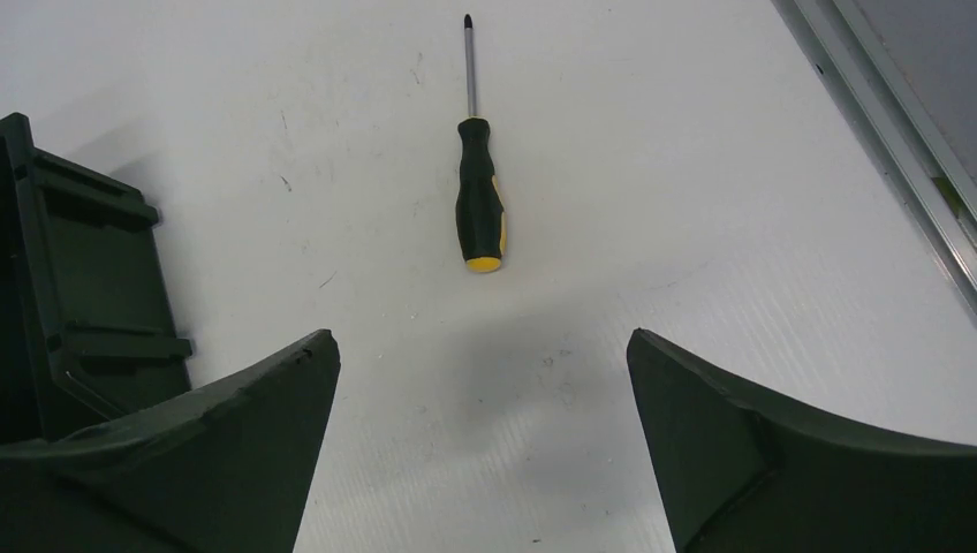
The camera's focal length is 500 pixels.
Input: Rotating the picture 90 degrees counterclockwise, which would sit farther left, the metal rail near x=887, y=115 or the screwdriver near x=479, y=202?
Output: The metal rail.
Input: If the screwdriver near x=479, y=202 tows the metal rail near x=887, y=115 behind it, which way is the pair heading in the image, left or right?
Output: Left.
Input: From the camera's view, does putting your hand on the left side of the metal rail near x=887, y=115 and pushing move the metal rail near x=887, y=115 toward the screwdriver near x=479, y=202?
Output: No.
